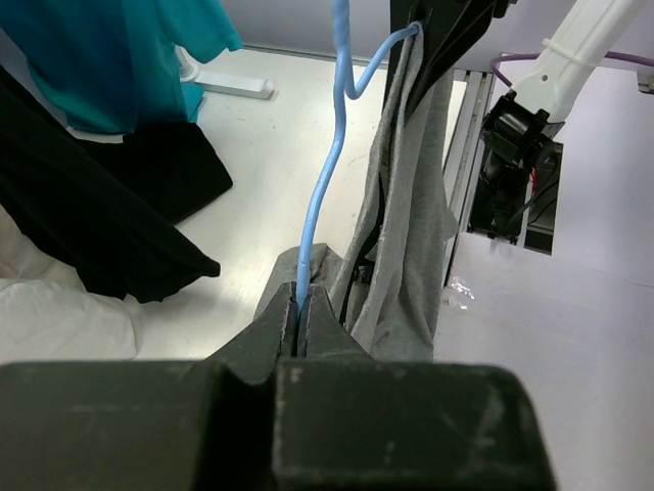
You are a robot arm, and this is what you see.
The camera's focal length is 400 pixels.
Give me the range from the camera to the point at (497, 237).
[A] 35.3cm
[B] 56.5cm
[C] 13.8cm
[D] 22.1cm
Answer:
[B] 56.5cm
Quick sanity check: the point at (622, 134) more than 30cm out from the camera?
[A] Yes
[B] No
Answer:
[A] Yes
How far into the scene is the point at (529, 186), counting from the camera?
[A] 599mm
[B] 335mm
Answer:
[A] 599mm
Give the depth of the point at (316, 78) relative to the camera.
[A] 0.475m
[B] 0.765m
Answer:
[B] 0.765m
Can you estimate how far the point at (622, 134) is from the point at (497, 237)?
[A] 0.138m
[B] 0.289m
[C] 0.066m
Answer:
[B] 0.289m
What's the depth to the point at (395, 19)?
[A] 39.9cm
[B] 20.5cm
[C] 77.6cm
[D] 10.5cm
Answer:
[B] 20.5cm
